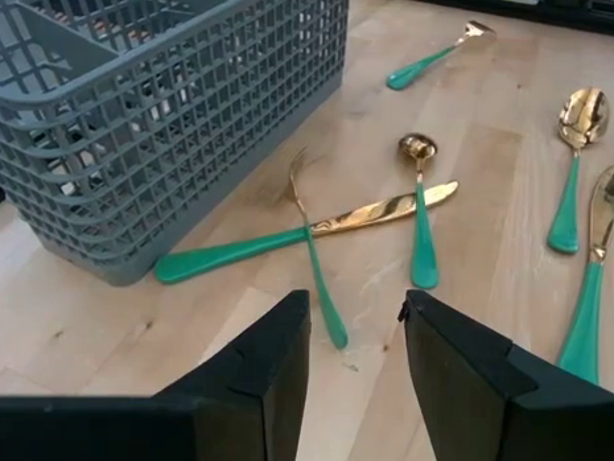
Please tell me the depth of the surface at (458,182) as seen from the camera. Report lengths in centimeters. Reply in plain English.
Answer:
The surface at (458,182) has a depth from the camera of 33.7 cm.
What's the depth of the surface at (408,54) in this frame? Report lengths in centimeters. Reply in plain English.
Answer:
Seen from the camera, the surface at (408,54) lies at a depth of 49.2 cm.
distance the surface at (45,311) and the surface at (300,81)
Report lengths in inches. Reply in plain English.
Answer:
Between the surface at (45,311) and the surface at (300,81), the distance is 10.0 in.
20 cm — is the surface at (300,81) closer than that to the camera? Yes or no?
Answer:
No
